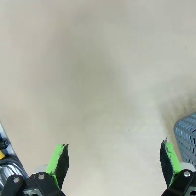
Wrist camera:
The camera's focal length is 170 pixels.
From the camera, how far is the spot at pixel 181,68? A rough figure will do. Answer in a sentence.
=> The z-distance from the camera to the spot at pixel 181,68 is 11 inches.
Please tell me the depth of the spot at pixel 162,132 as seen from the camera. A rough figure will do. Answer in a sentence.
=> The picture puts the spot at pixel 162,132 at a depth of 12 inches.
What's the spatial distance between the spot at pixel 77,81 and the spot at pixel 169,118? A rough figure will do. Answer in a sentence.
=> The estimated distance from the spot at pixel 169,118 to the spot at pixel 77,81 is 7 inches.
the depth at the spot at pixel 55,144? A rough figure will do. Answer in a sentence.
=> The spot at pixel 55,144 has a depth from the camera of 12 inches.
How far is the spot at pixel 181,68 located from the spot at pixel 110,153? A rough figure will do. Answer in a sentence.
=> From the spot at pixel 181,68 to the spot at pixel 110,153 it is 8 inches.
For this image, determine the depth of the spot at pixel 169,118. A rough figure will do. Answer in a sentence.
=> The camera is separated from the spot at pixel 169,118 by 12 inches.
